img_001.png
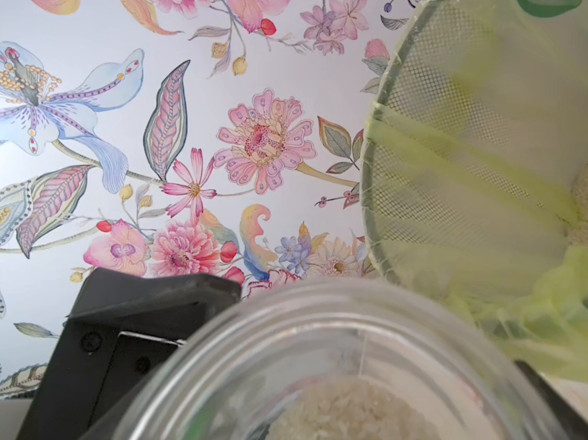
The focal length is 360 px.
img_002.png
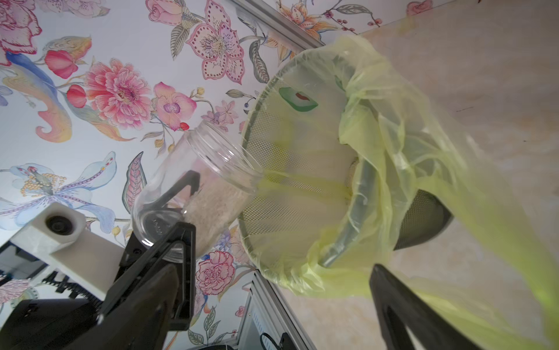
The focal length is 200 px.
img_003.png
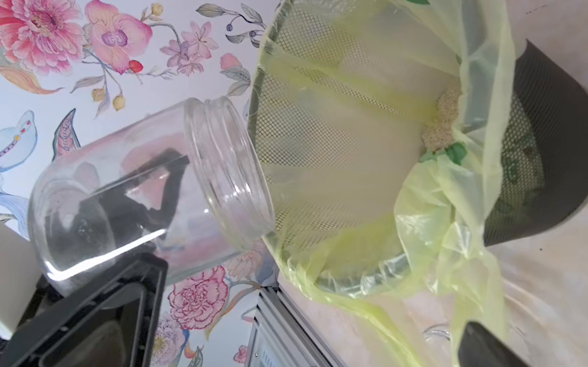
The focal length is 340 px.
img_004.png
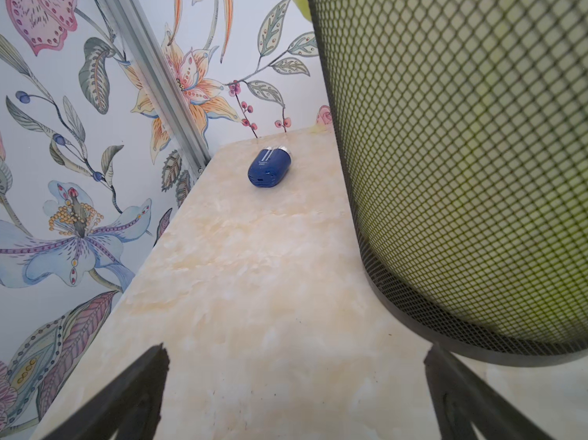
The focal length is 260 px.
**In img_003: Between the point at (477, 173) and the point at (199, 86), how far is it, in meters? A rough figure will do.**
0.56 metres

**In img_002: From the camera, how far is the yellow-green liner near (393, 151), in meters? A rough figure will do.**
0.13 metres

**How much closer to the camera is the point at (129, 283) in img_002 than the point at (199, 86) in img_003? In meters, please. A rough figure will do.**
0.48 metres

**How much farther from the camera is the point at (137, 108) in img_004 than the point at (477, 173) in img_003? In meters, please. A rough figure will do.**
0.30 metres

